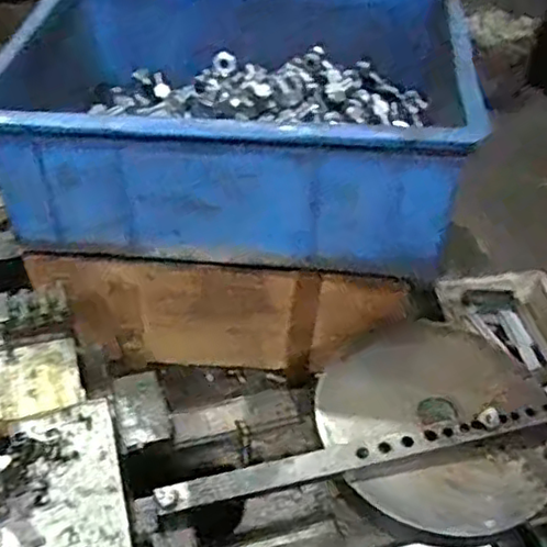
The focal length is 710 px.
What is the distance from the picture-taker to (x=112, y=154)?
21.87 inches

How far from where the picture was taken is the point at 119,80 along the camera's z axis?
80.8 cm

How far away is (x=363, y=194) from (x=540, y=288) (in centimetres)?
32.7

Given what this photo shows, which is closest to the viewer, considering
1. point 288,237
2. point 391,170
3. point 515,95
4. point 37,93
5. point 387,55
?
point 391,170

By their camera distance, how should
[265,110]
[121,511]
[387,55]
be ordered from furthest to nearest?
[387,55] → [265,110] → [121,511]

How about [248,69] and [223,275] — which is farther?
[248,69]

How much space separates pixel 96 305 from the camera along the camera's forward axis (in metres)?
0.68

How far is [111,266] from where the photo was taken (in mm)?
644

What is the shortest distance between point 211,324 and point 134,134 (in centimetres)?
23.5

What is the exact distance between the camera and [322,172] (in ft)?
1.81

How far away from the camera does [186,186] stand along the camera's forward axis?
0.57 metres

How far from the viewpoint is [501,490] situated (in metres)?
0.53

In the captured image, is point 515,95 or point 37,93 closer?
point 37,93

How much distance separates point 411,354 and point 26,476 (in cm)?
32.8

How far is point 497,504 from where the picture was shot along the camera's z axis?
0.52 m

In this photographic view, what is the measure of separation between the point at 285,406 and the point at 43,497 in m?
0.21

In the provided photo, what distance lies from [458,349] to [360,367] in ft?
0.28

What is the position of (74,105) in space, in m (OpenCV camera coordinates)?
(-0.234, -0.197, 0.823)

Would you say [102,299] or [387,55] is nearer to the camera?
[102,299]

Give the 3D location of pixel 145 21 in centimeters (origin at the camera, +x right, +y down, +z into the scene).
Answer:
(-14.1, -27.8, 77.5)

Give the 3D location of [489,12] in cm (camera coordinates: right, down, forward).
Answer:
(72.2, -87.4, 238.7)

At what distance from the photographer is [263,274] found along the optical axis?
2.115ft

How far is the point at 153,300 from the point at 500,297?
1.299 feet
